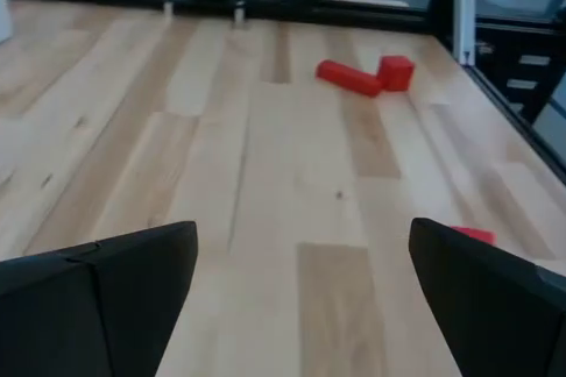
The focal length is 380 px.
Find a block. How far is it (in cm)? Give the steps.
Position in the image: (338, 73)
Edge pixels: (317, 67), (381, 89)
Size in the image = sqrt((381 - 317)**2 + (89 - 67)**2) = 68 px
Real size ~ 7.7 cm
Distance from the camera = focal length * real size / size in the image = 380 * 7.7 / 68 = 43.0 cm
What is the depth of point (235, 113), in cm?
36.5
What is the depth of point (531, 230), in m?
0.273
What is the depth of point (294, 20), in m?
0.589
